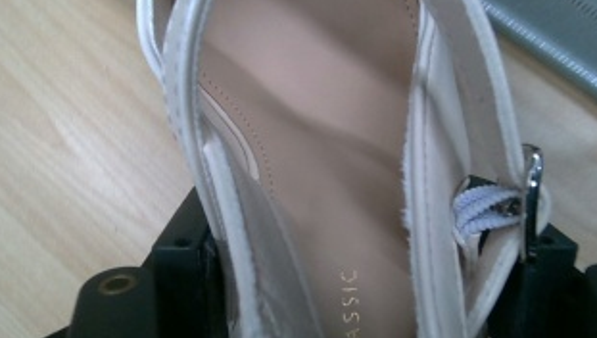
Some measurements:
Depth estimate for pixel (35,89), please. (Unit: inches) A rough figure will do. Roughly 8 in from the viewpoint.
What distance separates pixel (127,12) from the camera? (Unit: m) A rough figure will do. Roughly 0.19 m.
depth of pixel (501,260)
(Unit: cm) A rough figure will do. 7 cm from the camera.
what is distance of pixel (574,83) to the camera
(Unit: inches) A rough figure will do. It's about 6 in away.
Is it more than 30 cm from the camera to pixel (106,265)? No.
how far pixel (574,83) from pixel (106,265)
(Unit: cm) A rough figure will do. Close to 21 cm.
